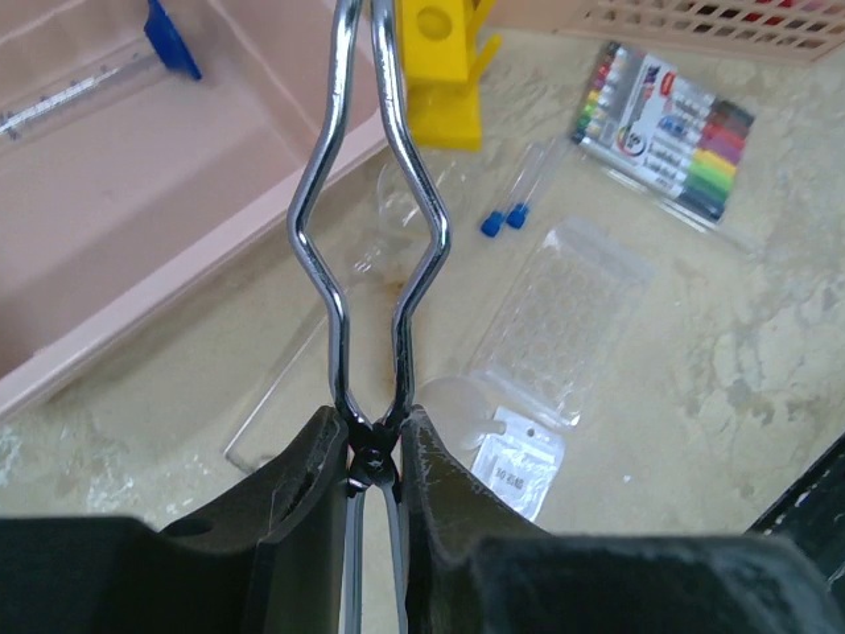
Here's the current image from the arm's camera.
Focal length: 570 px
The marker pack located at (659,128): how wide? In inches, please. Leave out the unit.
5.6
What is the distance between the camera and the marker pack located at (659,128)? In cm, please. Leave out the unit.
45.1
